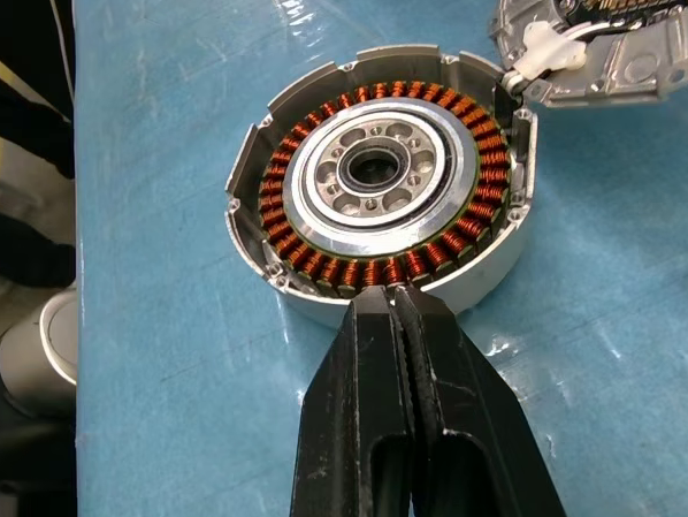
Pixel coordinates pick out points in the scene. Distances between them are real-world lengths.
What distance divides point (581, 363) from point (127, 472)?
142mm

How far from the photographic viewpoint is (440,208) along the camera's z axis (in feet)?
0.401

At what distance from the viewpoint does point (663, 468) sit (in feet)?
0.347

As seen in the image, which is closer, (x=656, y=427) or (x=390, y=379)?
(x=390, y=379)

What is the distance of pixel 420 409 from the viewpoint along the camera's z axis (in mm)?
65

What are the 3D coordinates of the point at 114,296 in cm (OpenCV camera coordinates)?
(-9.1, 1.5, 18.0)

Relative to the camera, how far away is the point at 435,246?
4.74 inches

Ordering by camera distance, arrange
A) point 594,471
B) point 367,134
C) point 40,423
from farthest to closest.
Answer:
point 40,423, point 367,134, point 594,471

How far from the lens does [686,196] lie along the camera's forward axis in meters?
0.134

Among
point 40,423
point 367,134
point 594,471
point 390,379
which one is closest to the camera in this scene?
point 390,379

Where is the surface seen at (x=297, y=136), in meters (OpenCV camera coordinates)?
(-0.016, -0.042, 0.156)

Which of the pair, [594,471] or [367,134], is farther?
[367,134]

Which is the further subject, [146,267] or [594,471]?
[146,267]

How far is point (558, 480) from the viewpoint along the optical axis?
4.32 inches

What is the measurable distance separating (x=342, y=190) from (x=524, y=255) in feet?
0.192

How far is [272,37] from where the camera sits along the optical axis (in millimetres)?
227

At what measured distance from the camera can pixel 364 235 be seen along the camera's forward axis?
127 millimetres

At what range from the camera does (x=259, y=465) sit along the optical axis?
0.440 feet

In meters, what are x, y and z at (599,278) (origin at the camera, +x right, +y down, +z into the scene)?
(0.073, 0.006, 0.129)

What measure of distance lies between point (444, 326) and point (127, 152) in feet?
0.633

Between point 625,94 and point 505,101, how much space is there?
0.110 feet

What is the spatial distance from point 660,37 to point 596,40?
1.5 cm

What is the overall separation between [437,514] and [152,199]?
176 mm
